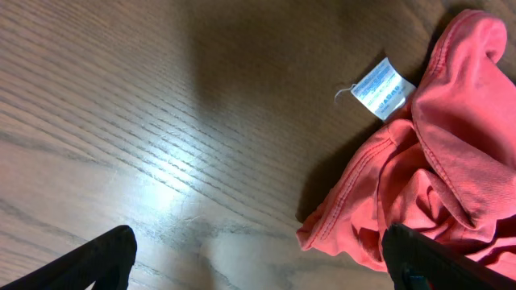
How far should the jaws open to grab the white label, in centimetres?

3.2 centimetres.

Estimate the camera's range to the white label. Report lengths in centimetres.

18.9 centimetres.

